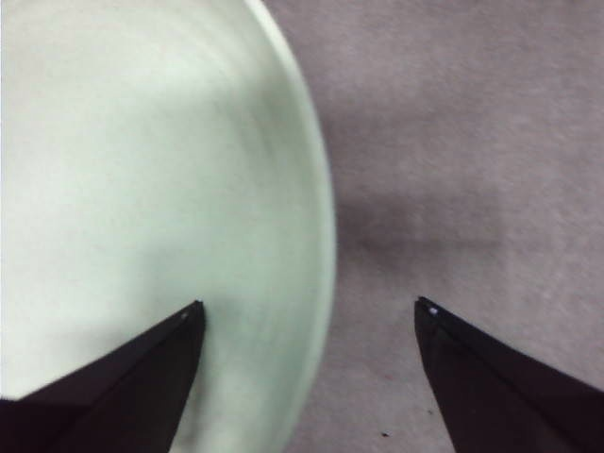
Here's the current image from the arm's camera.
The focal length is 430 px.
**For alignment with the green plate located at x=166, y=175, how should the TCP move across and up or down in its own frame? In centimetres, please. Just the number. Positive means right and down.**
-4.5, -3.9

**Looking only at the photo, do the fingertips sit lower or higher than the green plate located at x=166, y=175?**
lower

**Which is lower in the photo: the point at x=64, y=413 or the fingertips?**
the point at x=64, y=413

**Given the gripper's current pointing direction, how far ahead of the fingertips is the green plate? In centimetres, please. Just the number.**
1.9

